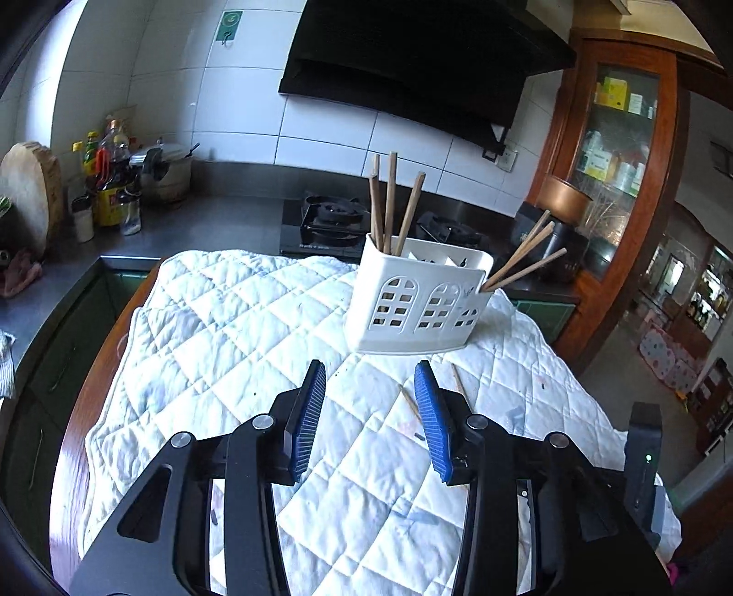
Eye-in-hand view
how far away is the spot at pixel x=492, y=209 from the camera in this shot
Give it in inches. roughly 47.8 inches
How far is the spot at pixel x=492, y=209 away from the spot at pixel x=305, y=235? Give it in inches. roughly 37.2 inches
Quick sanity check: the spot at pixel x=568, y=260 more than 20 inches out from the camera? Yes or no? yes
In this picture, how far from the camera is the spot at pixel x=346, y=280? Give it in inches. roughly 20.2 inches
